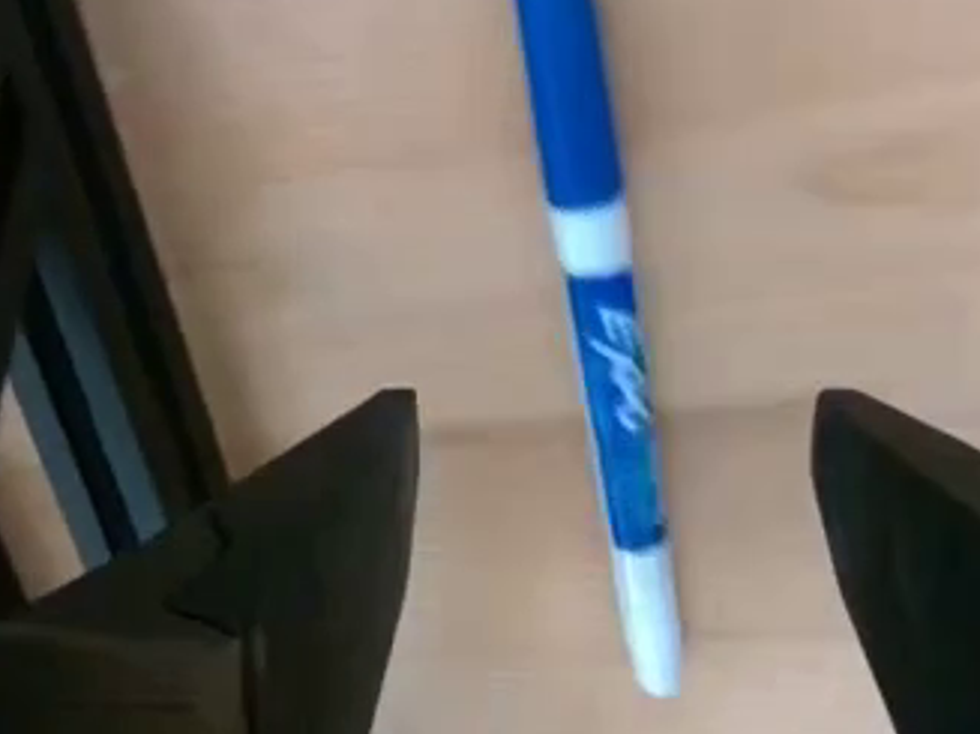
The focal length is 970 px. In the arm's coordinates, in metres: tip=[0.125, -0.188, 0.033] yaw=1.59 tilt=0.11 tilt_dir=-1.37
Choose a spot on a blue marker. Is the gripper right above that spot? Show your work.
Blue marker: at (579, 148)
Spot straight below the gripper: (594, 304)
Gap right in the image ≈ -0.003 m
Gap up in the image ≈ 0.023 m
Image right, in the arm's axes = (cos(yaw), sin(yaw)) = (cos(1.59), sin(1.59)) = (-0.019, 1.000)
Image up, in the arm's axes = (-sin(yaw), cos(yaw)) = (-1.000, -0.019)
Move = gap right × image right + gap up × image up = -0.003 × (-0.019, 1.000) + 0.023 × (-1.000, -0.019) = (-0.023, -0.003) m
Target = tip + move = (0.125, -0.188) + (-0.023, -0.003) = (0.102, -0.191) m
Distance to move = √((-0.023)² + (-0.003)²) = 0.023 m
Lined up (within 0.02 m)? 0.023 ≥ 0.02, so no
